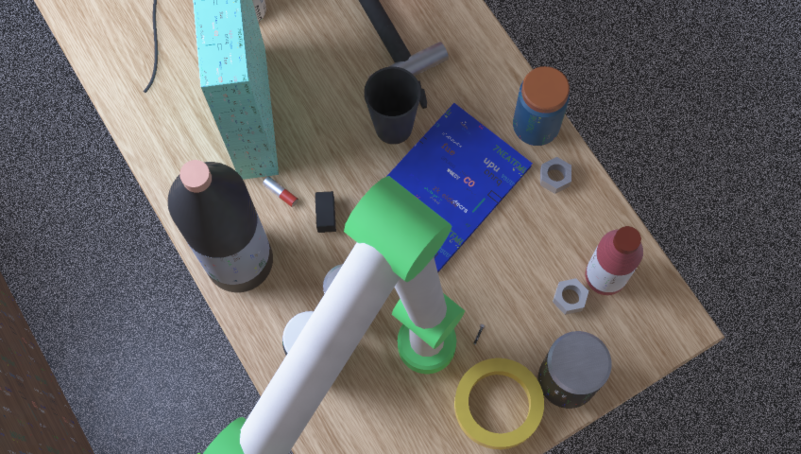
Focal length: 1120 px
[request] Q: distance between the hammer at (x=398, y=44) and the block at (x=325, y=212)? Report lengths in cm. Round it. Reply in plain English.
[reply] A string stretched from the hammer at (x=398, y=44) to the block at (x=325, y=212) would measure 26 centimetres.
[request] Does the hammer at (x=398, y=44) fall at a range of less than 90 centimetres from the camera?
[reply] No.
[request] Please report the distance between the lens and the nut at (x=559, y=166). Report lengths in cm. Round it. Reply in plain English.
[reply] From where the picture was taken, the nut at (x=559, y=166) is about 147 centimetres away.
[request] Estimate how far from the lens the block at (x=325, y=212) is. Report lengths in cm. Round it. Reply in plain English.
[reply] The block at (x=325, y=212) appears at a camera distance of 144 centimetres.
